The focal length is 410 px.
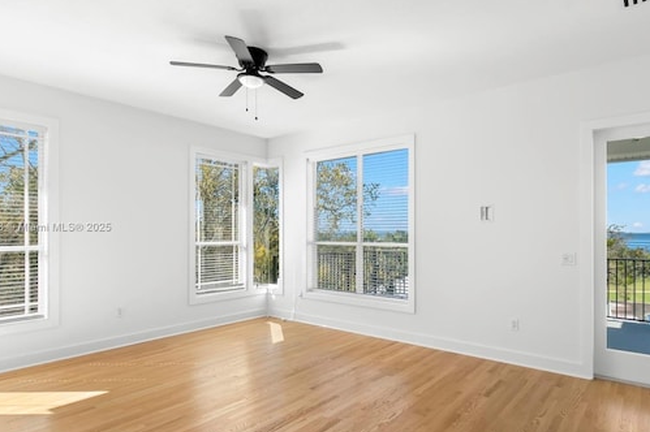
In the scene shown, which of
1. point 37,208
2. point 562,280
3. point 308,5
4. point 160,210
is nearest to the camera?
point 308,5

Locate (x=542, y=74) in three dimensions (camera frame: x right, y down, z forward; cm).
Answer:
(210, -136, 380)

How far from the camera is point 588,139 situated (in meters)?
3.59

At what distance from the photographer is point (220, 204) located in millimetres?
6184

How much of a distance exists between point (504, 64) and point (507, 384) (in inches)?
113

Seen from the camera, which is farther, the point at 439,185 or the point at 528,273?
the point at 439,185

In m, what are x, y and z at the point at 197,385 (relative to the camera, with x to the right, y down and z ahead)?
(-1.11, 1.49, 3.66)

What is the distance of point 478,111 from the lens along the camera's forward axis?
14.3ft

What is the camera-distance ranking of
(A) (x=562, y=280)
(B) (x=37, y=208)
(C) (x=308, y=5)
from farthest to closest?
(B) (x=37, y=208), (A) (x=562, y=280), (C) (x=308, y=5)

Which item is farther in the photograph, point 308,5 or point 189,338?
point 189,338

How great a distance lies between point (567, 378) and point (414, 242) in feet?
6.92

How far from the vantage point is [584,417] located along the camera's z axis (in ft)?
9.14

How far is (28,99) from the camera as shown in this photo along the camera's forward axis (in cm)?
444

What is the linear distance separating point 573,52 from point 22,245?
5524 mm

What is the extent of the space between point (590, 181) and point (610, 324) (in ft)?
4.39

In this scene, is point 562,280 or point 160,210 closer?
point 562,280

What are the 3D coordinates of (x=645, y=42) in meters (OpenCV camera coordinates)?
(2.54, -1.38, 3.07)

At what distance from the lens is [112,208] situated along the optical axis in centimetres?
500

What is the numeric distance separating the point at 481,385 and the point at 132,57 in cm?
417

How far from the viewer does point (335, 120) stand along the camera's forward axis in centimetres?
562

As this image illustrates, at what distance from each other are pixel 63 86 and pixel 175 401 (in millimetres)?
3430

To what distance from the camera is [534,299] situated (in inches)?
153

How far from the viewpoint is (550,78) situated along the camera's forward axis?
12.6 ft
